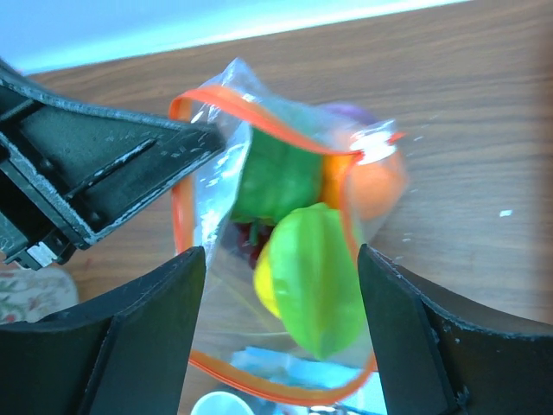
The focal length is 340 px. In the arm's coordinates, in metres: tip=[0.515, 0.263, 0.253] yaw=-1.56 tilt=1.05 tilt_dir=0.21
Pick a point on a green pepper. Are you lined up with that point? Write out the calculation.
Green pepper: at (314, 272)
Going straight down, the gripper lands at: (303, 255)
Offset right in the image ≈ 0.005 m
Offset up in the image ≈ -0.010 m
Image right, in the arm's axes = (cos(yaw), sin(yaw)) = (cos(-1.56), sin(-1.56)) = (0.011, -1.000)
Image up, in the arm's axes = (-sin(yaw), cos(yaw)) = (1.000, 0.011)
Move = offset right × image right + offset up × image up = 0.005 × (0.011, -1.000) + (-0.010) × (1.000, 0.011) = (-0.010, -0.005) m
Target = tip + move = (0.515, 0.263) + (-0.010, -0.005) = (0.505, 0.258) m
Length of the move = √((-0.010)² + (-0.005)²) = 0.011 m
Lined up (within 0.02 m)? 0.011 < 0.02, so yes
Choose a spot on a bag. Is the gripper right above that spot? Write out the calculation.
Bag: at (306, 181)
Going straight down, the gripper lands at: (303, 255)
Offset right in the image ≈ -0.005 m
Offset up in the image ≈ 0.046 m
Image right, in the arm's axes = (cos(yaw), sin(yaw)) = (cos(-1.56), sin(-1.56)) = (0.011, -1.000)
Image up, in the arm's axes = (-sin(yaw), cos(yaw)) = (1.000, 0.011)
Move = offset right × image right + offset up × image up = -0.005 × (0.011, -1.000) + 0.046 × (1.000, 0.011) = (0.046, 0.006) m
Target = tip + move = (0.515, 0.263) + (0.046, 0.006) = (0.561, 0.269) m
Length of the move = √(0.046² + 0.006²) = 0.046 m
Lined up (within 0.02 m)? 0.046 ≥ 0.02, so no
